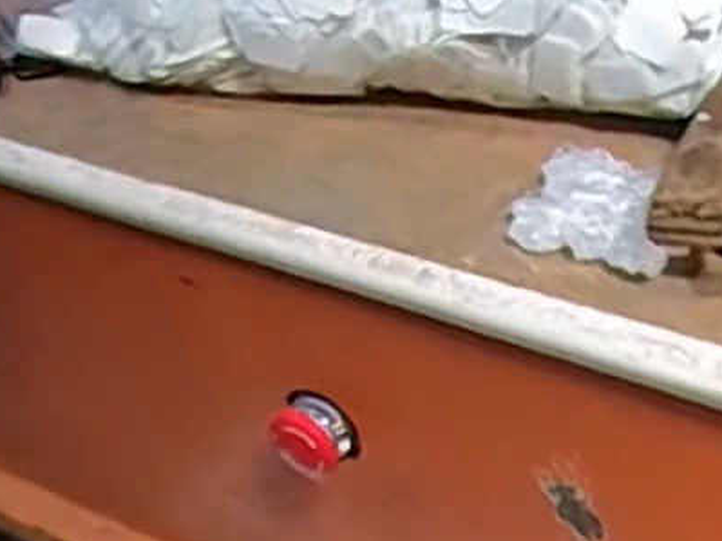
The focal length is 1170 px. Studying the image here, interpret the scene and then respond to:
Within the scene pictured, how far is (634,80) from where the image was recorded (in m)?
0.543

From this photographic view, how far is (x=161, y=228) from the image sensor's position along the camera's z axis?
1.807 ft

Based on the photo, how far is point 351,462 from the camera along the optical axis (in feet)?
1.895

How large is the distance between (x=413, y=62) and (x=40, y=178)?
0.186 meters

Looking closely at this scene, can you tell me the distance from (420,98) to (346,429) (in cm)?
17.1

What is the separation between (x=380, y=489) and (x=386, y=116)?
189mm

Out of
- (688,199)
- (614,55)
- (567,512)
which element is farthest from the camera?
(614,55)

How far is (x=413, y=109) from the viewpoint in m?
0.602

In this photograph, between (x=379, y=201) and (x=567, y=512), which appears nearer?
(x=567, y=512)

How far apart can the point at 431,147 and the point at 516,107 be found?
1.91 inches

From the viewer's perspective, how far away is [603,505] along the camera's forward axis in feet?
1.577

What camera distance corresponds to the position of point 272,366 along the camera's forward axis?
0.587 m

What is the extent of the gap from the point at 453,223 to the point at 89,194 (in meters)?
0.174

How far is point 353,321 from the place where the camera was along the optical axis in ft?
1.682

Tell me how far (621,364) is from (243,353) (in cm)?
23.1

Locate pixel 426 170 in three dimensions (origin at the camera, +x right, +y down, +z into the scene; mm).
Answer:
(31, -47, 562)

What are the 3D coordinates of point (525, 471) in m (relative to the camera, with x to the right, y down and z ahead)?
(0.070, 0.086, 0.495)

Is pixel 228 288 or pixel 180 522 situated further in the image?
pixel 180 522

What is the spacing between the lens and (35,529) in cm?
76.4

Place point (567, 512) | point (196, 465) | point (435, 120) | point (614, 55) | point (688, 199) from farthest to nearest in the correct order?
point (196, 465)
point (435, 120)
point (614, 55)
point (567, 512)
point (688, 199)

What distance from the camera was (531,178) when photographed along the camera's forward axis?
52.8 cm

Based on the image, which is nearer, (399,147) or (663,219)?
(663,219)

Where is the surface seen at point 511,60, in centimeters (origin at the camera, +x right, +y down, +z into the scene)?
(7.3, -10.1, 56.9)
